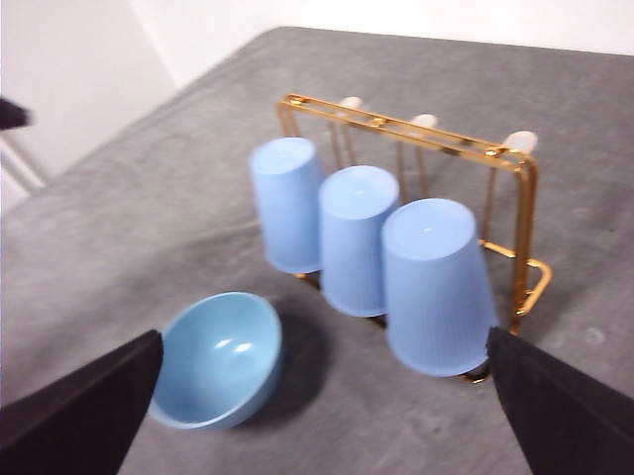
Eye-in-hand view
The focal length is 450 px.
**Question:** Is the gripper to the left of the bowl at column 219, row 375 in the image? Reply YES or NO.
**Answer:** NO.

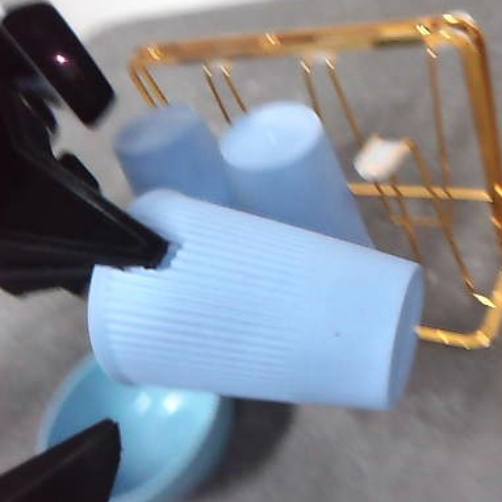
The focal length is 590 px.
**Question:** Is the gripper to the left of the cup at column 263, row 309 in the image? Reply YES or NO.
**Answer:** NO.

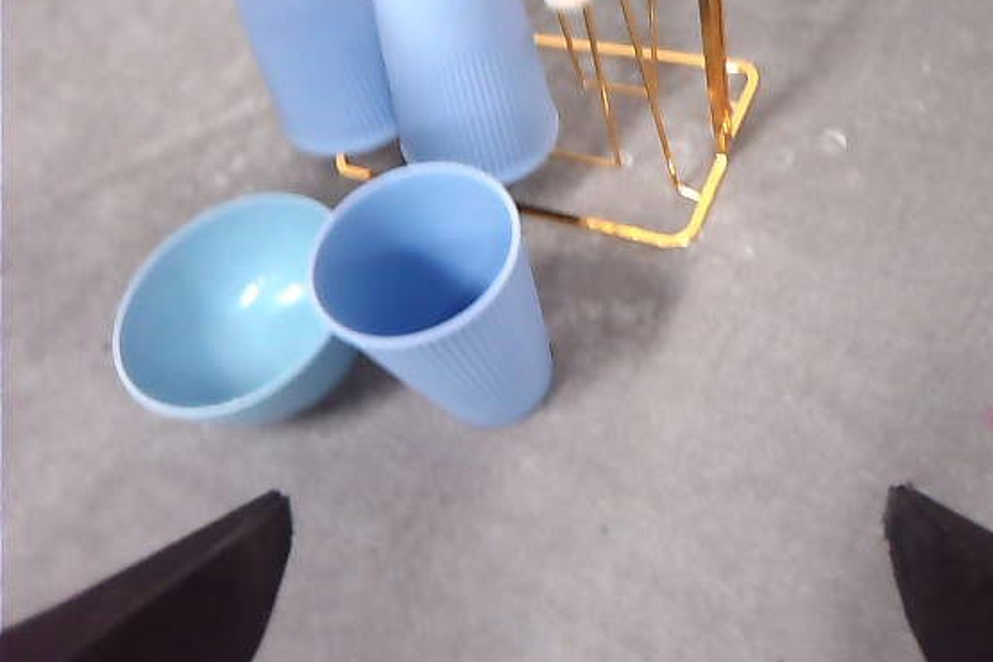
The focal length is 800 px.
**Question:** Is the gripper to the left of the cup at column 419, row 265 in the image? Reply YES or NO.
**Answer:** NO.

